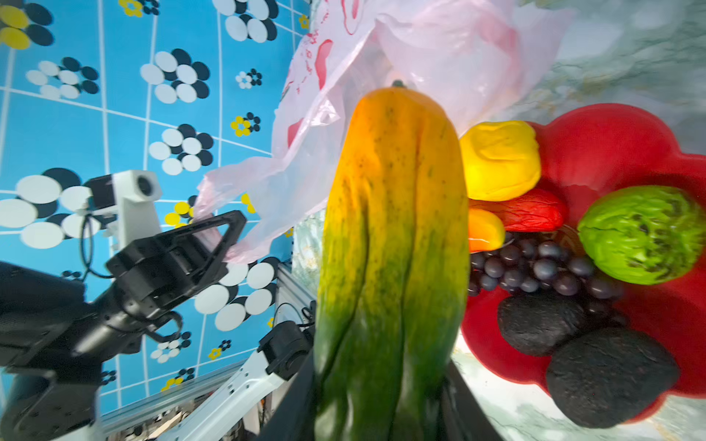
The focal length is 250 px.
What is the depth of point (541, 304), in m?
0.23
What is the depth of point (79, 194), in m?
0.46
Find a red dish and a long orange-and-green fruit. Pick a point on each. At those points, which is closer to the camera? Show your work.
Red dish: pixel (609, 147), depth ≈ 20.7 cm
Long orange-and-green fruit: pixel (393, 285), depth ≈ 6.3 cm
Comparison: 6.3 < 20.7
Closer to the camera: long orange-and-green fruit
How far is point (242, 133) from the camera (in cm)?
62.7
